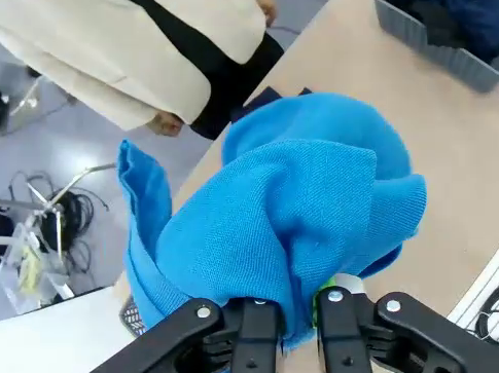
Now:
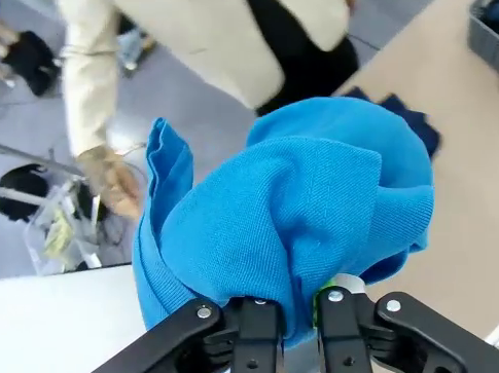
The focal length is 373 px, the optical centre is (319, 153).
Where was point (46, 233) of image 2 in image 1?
[19, 271]
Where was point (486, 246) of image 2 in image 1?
[423, 232]
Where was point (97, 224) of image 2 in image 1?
[63, 254]
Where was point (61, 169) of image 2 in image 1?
[21, 206]
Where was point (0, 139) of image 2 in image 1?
out of view
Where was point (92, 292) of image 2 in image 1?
[66, 324]
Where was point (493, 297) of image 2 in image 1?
[439, 284]
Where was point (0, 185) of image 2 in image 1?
out of view
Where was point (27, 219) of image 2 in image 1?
out of view
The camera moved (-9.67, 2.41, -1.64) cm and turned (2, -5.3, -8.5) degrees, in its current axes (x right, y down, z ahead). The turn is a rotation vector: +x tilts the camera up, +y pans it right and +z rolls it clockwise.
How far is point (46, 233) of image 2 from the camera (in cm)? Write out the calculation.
Match in image 1: (19, 271)
Lens distortion: too large to triangulate
Estimated depth ~ 197.1 cm
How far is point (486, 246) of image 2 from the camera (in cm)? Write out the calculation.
Match in image 1: (423, 232)
Lens distortion: too large to triangulate
Estimated depth ~ 68.1 cm
